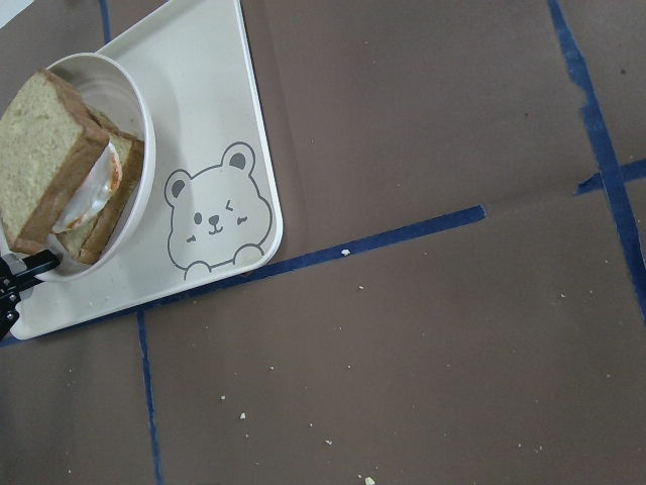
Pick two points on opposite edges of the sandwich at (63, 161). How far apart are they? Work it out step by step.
Real span ≈ 13.6 cm
Opposite edges: (17, 252), (91, 107)
Span in the image = √((91 − 17)² + (252 − 107)²) = 163 px
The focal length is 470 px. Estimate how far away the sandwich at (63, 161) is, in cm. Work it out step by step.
Distance = focal length × real span / span in the image = 470 × 13.6 / 163 = 39.2 cm
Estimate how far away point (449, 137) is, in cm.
31.0
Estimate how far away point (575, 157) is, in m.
0.27
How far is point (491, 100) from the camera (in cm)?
29.9
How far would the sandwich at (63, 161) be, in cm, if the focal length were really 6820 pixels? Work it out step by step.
Distance = focal length × real span / span in the image = 6820 × 13.6 / 163 = 569.0 cm
